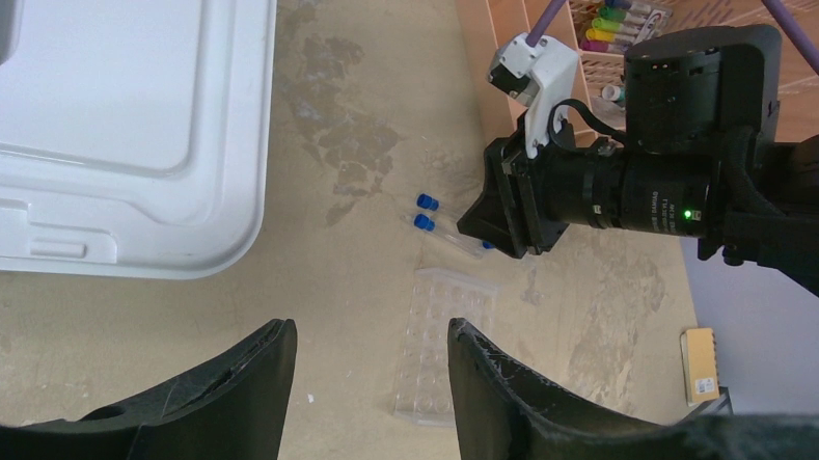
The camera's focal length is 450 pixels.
what is distance of the white bin at (102, 126) to the camera
Answer in cm. 16.3 centimetres
Which direction, left or right, aligns the end effector with the white bin at (102, 126)? Left
